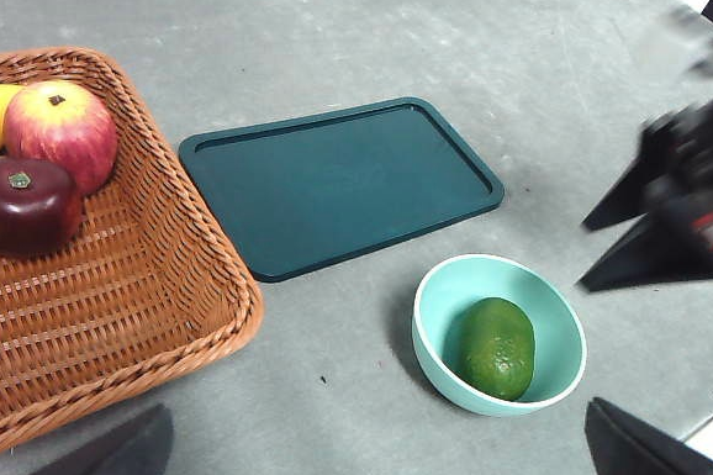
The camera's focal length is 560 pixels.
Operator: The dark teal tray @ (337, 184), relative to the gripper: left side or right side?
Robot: left
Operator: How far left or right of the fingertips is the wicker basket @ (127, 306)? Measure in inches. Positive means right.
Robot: -6.6
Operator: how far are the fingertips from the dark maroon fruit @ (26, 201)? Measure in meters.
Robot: 0.303
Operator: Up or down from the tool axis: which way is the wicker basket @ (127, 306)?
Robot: down
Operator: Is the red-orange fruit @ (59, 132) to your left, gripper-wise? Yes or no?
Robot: yes
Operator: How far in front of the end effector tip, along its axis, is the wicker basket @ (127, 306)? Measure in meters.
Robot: 0.232
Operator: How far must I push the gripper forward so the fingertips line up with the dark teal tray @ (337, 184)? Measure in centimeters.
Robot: 38.6
